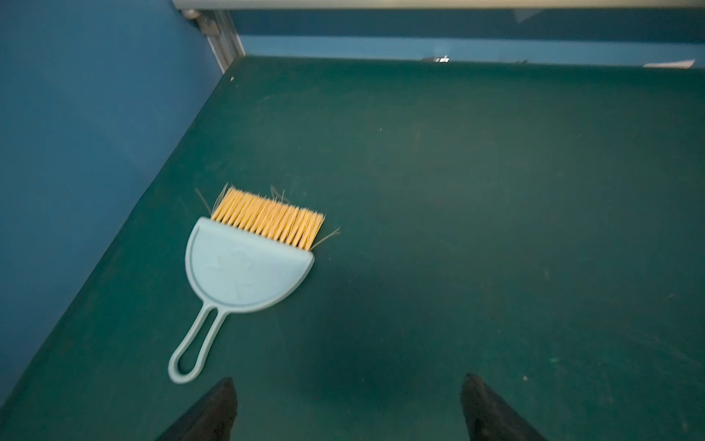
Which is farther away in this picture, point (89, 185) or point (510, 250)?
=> point (89, 185)
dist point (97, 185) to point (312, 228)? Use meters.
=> 0.241 m
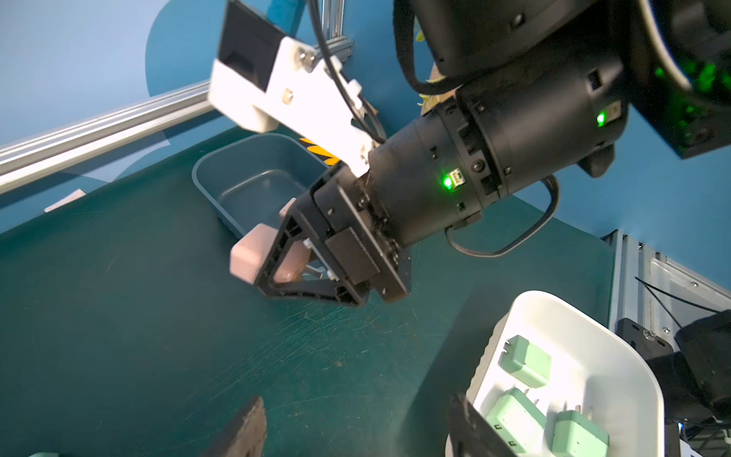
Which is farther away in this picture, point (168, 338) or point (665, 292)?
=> point (665, 292)
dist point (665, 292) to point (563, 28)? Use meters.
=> 0.570 m
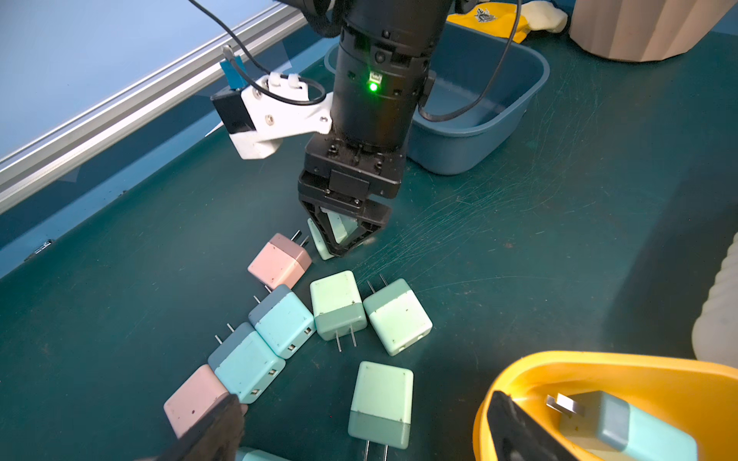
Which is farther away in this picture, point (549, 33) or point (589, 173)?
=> point (549, 33)
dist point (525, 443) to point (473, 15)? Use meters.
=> 0.481 m
